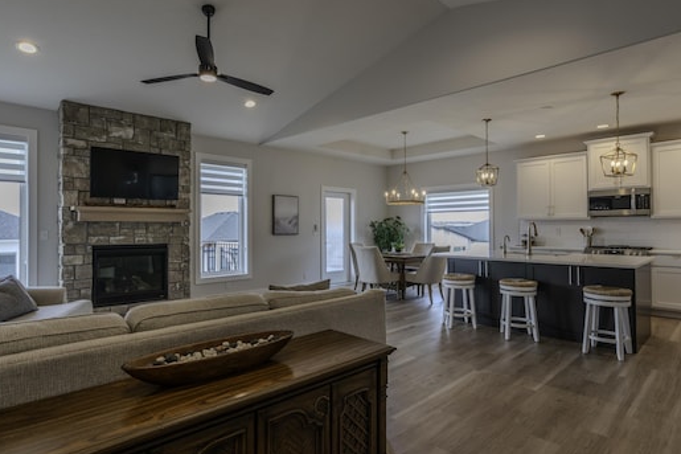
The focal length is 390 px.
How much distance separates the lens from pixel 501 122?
18.3 ft

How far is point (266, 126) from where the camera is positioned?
6326mm

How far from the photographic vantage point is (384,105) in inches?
193

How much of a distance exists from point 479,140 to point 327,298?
6.10 m

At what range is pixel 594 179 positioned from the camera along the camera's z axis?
6.07m

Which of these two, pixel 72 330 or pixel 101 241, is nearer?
pixel 72 330

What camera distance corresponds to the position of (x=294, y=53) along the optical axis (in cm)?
460

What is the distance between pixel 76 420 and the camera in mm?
1124

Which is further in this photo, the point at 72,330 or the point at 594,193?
the point at 594,193

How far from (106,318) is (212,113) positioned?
15.2ft

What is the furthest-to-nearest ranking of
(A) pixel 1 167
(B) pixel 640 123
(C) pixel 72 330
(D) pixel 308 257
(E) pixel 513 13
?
(D) pixel 308 257
(B) pixel 640 123
(A) pixel 1 167
(E) pixel 513 13
(C) pixel 72 330

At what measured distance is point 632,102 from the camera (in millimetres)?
4720

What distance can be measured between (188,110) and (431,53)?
11.0 ft

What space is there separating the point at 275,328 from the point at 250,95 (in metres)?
4.19

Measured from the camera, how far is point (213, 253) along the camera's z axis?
6.49 m

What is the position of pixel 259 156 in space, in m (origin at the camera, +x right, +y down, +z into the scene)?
(-1.48, -1.27, 7.03)

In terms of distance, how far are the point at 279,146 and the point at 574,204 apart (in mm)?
5025

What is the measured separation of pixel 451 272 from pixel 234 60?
3.90m

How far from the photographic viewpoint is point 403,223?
30.3 ft

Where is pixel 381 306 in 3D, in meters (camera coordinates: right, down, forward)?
(0.27, 0.54, 2.65)

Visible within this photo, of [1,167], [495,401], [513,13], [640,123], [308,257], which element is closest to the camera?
[495,401]

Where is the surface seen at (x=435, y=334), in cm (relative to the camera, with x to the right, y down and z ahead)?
(110, 126, 460)

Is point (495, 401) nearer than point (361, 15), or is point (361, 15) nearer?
point (495, 401)
